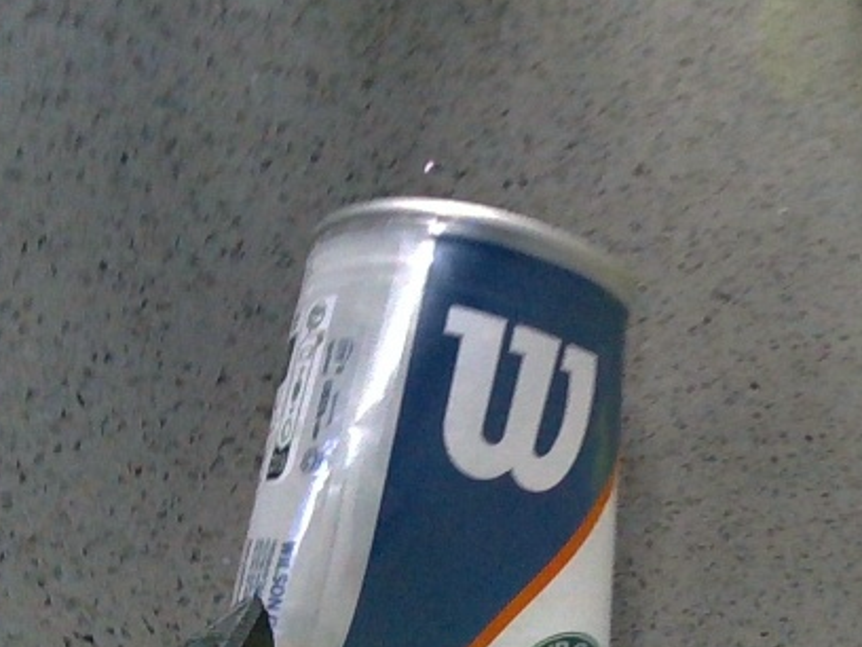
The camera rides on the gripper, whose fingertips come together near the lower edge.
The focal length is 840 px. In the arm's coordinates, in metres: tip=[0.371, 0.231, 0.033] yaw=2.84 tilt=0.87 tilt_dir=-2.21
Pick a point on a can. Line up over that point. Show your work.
Can: pixel (427, 557)
Spot straight below the gripper: (452, 644)
Error right in the picture ≈ -0.008 m
Error up in the picture ≈ 0.015 m
Picture right, in the arm's axes = (cos(yaw), sin(yaw)) = (cos(2.84), sin(2.84)) = (-0.955, 0.297)
Picture up, in the arm's axes = (-sin(yaw), cos(yaw)) = (-0.297, -0.955)
Move = error right · picture right + error up · picture up = -0.008 · (-0.955, 0.297) + 0.015 · (-0.297, -0.955) = (0.003, -0.017) m
New position = tip + move = (0.371, 0.231) + (0.003, -0.017) = (0.374, 0.214) m
Length of the move = √(0.003² + (-0.017)²) = 0.017 m
Lined up already (within 0.02 m)? 0.017 < 0.02, so yes
